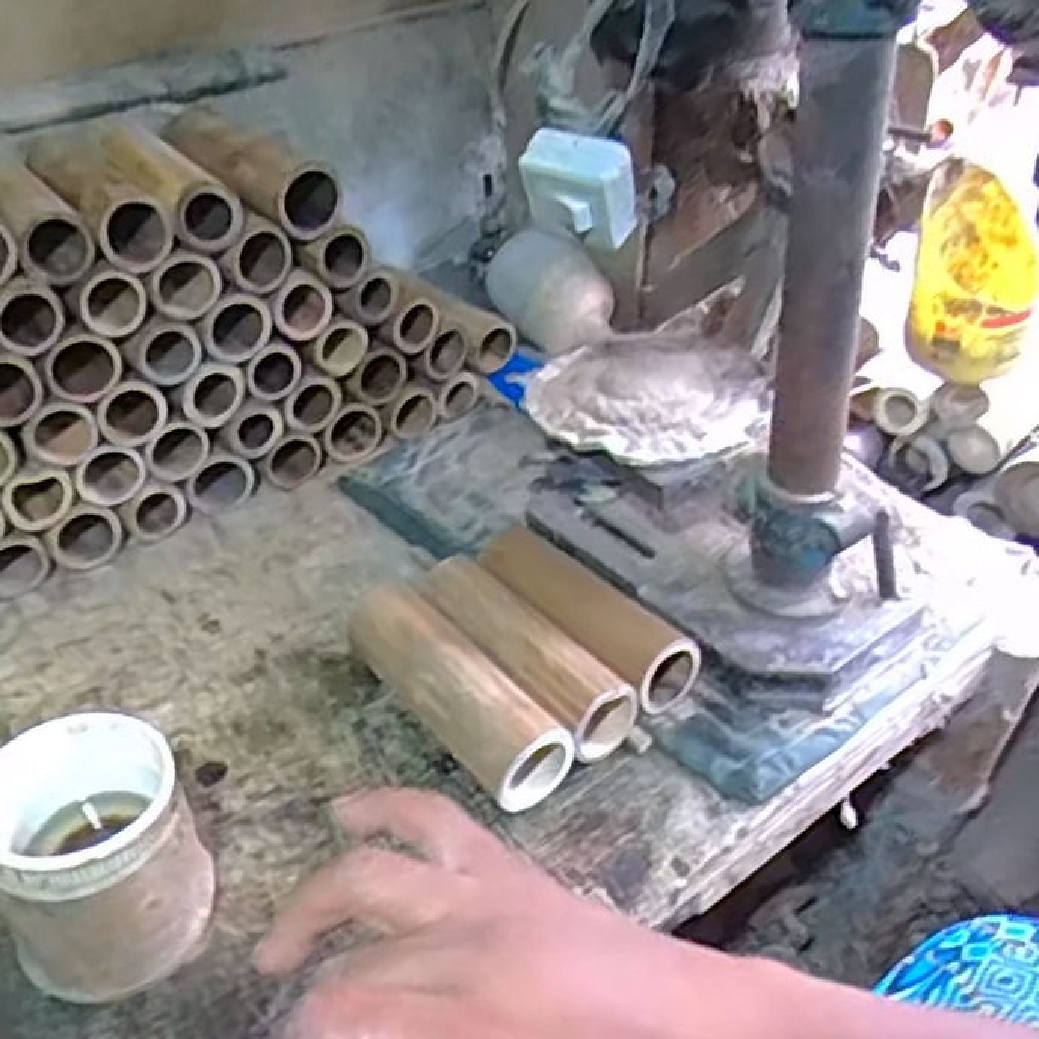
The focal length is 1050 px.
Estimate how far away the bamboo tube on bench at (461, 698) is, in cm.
68.8
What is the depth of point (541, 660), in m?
0.689
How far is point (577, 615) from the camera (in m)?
0.699
